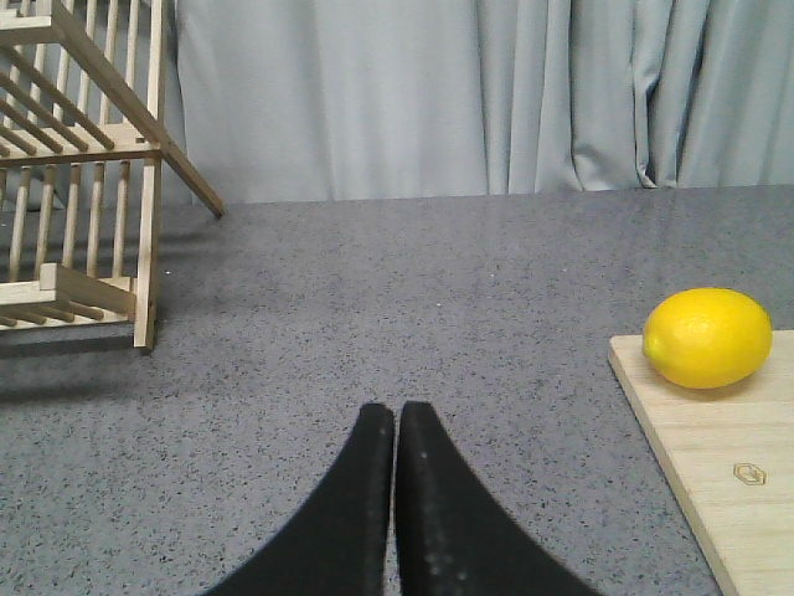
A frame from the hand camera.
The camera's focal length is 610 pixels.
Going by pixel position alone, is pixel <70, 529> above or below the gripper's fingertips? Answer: Below.
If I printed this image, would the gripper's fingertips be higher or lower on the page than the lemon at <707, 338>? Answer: Lower.
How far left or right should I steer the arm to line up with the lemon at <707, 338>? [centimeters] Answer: 19.9 centimetres to the right.
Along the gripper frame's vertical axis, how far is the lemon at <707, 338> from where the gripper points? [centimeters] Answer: 10.2 centimetres down.
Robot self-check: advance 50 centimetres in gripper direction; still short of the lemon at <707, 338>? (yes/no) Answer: No.
